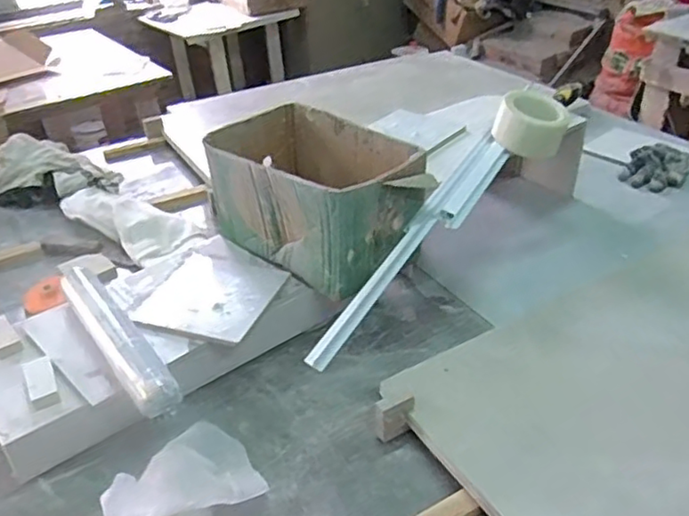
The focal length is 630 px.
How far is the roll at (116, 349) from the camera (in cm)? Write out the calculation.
Opposite edges: (69, 268), (169, 411)
Actual size ≈ 20.3 cm
Apparent size = √((169 − 69)² + (411 − 268)²) = 174 px
Distance = focal length × actual size / apparent size = 630 × 20.3 / 174 = 73.5 cm
